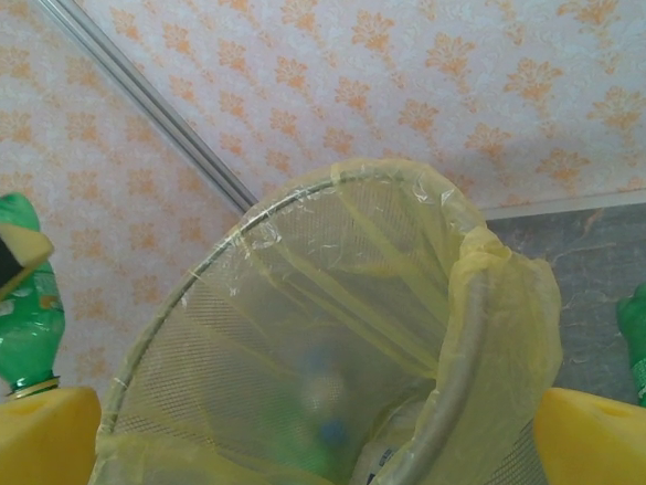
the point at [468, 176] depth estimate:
61 cm
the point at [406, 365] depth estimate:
44 cm
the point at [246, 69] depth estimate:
63 cm
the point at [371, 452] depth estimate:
46 cm
